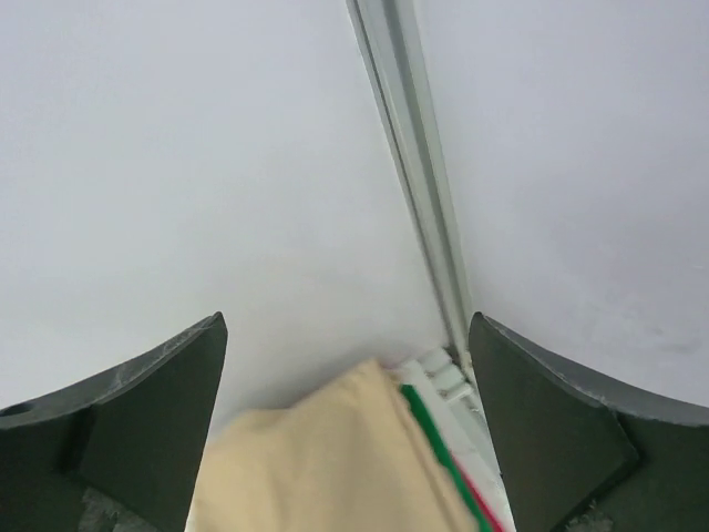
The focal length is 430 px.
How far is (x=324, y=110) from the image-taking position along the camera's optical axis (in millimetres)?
300

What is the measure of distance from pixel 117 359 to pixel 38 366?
0.055 metres

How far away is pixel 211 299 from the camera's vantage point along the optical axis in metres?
0.360

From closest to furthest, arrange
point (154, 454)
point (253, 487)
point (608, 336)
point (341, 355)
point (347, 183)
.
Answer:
point (154, 454)
point (608, 336)
point (347, 183)
point (253, 487)
point (341, 355)

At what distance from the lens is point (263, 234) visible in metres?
0.342

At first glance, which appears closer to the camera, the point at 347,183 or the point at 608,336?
the point at 608,336

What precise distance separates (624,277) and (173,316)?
31.8cm

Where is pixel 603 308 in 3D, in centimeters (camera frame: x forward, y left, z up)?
(23.8, -13.9, -2.3)

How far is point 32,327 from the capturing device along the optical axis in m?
0.310

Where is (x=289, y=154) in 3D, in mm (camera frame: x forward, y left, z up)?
(310, 45, 81)

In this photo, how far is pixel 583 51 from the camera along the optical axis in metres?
0.159

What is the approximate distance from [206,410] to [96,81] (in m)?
0.207

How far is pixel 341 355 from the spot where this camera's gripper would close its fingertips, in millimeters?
342

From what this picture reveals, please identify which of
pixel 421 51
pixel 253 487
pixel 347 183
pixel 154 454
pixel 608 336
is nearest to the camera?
pixel 154 454

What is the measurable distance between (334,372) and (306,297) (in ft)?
0.437

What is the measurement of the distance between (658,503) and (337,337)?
405mm

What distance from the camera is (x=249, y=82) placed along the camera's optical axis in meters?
0.269

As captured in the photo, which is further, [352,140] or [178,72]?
[352,140]

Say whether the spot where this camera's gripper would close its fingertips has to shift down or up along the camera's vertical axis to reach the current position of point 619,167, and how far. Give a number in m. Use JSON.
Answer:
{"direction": "up", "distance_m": 0.061}

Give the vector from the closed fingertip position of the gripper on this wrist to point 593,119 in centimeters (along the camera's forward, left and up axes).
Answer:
(2.2, -9.8, 8.0)

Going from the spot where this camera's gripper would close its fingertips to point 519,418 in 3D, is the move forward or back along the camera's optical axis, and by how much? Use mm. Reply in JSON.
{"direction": "back", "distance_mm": 41}

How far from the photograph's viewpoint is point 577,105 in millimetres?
175

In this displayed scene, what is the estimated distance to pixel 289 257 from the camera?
0.367 meters

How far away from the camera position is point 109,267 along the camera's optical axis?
12.05 inches

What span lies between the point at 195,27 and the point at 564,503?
272mm

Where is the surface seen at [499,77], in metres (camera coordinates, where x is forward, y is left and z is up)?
(0.212, -0.072, 0.094)
